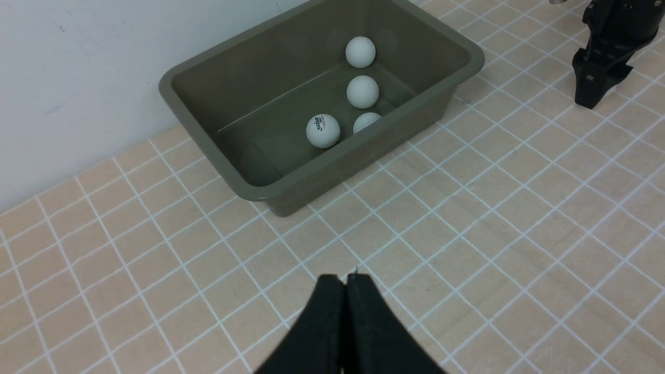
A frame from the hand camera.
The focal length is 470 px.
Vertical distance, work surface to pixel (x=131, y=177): 0.0 cm
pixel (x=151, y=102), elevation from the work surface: 4.1 cm
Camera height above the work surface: 41.7 cm
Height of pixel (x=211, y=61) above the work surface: 9.1 cm
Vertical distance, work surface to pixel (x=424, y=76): 3.8 cm
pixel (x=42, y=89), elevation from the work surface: 11.5 cm
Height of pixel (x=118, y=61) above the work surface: 11.1 cm
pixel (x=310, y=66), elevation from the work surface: 2.5 cm
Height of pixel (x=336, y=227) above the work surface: 0.0 cm
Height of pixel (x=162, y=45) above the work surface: 10.7 cm
